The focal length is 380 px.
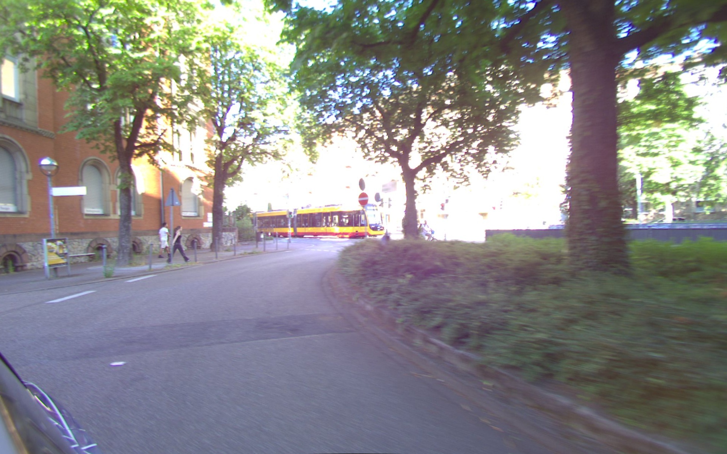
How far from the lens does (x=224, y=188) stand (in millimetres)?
22009

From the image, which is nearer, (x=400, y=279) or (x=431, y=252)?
(x=400, y=279)

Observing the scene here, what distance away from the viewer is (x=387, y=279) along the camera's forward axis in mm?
6458

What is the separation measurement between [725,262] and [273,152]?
22.3 m

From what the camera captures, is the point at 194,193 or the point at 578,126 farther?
the point at 194,193

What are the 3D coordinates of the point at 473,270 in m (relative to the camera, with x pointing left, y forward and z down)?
(-1.92, 6.28, 0.72)

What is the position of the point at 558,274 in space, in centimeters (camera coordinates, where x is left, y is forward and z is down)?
(-272, 513, 65)

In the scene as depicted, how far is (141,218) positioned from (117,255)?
19.5 ft

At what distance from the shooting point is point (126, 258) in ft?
49.7

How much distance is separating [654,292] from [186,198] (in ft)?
80.5

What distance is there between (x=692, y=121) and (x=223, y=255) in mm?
19446

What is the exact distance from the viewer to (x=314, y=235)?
41.9 m

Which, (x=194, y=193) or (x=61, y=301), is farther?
(x=194, y=193)

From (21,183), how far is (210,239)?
11.9 meters

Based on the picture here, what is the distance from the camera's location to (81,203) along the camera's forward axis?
664 inches

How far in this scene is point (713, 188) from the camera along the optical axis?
30117 mm

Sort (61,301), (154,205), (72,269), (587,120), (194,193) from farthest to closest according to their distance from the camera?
(194,193) → (154,205) → (72,269) → (61,301) → (587,120)

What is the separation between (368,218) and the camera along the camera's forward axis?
3804 centimetres

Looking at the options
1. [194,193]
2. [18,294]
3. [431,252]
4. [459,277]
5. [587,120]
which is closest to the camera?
[587,120]

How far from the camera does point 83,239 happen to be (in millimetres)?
16886

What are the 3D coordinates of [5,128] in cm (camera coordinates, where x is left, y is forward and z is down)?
(1247, 1336, -335)

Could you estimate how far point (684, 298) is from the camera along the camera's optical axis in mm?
3423

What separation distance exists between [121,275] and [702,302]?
1479cm
